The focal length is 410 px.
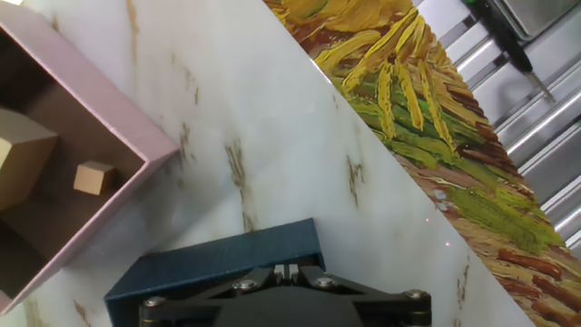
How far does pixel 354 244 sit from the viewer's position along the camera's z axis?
1.118 ft

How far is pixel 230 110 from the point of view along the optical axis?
321 mm

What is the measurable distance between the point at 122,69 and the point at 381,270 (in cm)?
26.2

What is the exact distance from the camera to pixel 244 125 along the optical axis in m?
0.32

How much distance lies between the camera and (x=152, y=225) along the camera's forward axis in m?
0.33

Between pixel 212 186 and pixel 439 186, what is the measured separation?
0.604 feet

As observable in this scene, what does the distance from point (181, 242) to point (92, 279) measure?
3.17 inches

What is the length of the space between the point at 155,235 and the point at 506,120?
298 mm

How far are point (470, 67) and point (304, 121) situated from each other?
136 millimetres

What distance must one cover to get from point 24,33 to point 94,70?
0.06 m

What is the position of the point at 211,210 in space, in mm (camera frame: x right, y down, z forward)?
(-67, 41, 333)

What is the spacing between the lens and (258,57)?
1.032 ft

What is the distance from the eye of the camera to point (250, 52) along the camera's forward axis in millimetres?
314

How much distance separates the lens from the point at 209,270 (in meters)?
0.28

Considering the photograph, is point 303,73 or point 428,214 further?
point 428,214

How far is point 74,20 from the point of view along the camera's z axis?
30.7 centimetres

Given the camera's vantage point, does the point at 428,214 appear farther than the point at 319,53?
Yes

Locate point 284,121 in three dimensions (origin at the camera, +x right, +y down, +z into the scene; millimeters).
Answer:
(-7, -31, 323)

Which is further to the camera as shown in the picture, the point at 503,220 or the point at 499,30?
the point at 503,220

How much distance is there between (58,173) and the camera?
32.3 centimetres

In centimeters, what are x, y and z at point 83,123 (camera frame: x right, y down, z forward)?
(-16.1, -2.8, 31.7)
